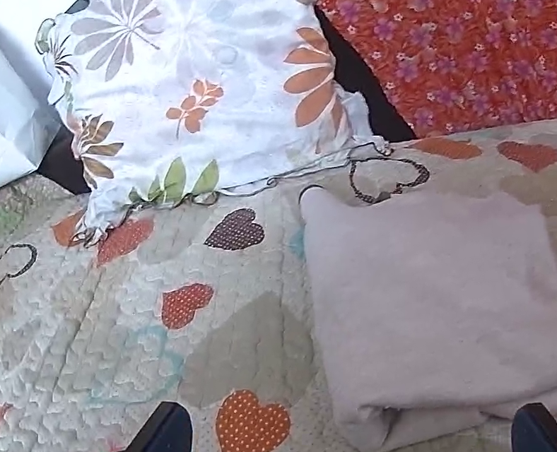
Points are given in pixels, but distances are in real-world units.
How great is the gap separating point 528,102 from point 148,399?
69.0 centimetres

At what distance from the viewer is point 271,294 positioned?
1.306ft

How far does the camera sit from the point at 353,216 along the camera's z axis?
36.5 cm

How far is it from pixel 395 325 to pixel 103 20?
2.010 feet

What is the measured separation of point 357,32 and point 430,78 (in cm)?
13.5

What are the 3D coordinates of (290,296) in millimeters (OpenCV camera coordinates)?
(11, 63, 390)

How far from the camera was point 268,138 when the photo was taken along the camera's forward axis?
1.862 feet

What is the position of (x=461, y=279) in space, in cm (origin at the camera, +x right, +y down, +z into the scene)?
(12.5, 3.5, 28.1)

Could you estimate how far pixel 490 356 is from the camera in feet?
0.774

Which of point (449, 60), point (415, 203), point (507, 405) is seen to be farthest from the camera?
point (449, 60)

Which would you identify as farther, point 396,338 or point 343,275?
point 343,275

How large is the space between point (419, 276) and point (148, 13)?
0.529 metres

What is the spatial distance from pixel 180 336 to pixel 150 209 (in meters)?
0.262

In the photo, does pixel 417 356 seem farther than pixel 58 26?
No

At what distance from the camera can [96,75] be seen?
602mm

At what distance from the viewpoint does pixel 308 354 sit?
1.064 feet

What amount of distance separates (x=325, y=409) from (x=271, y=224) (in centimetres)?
26.1

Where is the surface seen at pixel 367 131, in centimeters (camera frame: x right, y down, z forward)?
(12.9, -14.3, 63.5)

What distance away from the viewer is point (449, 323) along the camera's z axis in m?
0.257

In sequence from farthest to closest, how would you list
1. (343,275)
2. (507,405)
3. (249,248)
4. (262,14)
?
(262,14)
(249,248)
(343,275)
(507,405)

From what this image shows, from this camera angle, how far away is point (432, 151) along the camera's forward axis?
572 mm

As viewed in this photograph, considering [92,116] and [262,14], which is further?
[92,116]

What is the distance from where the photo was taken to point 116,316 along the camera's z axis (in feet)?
1.406
